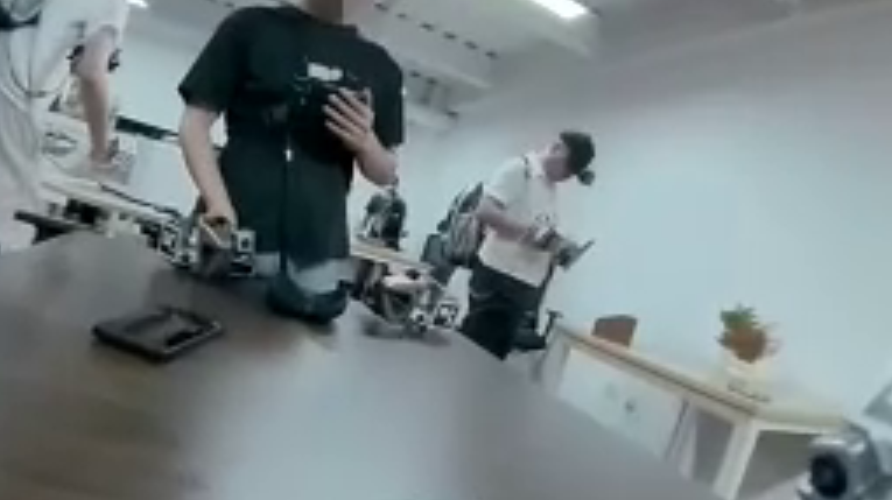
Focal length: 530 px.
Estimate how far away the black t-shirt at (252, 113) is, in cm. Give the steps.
Physical size ≈ 39.7 cm
Edges: (182, 80), (350, 159)
Size in the image = sqrt((350 - 182)^2 + (159 - 80)^2) = 186 px
Depth = focal length * physical size / size in the image = 530 * 39.7 / 186 = 113.1 cm
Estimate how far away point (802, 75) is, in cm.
218.6
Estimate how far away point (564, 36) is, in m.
3.634
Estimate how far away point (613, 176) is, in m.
3.321
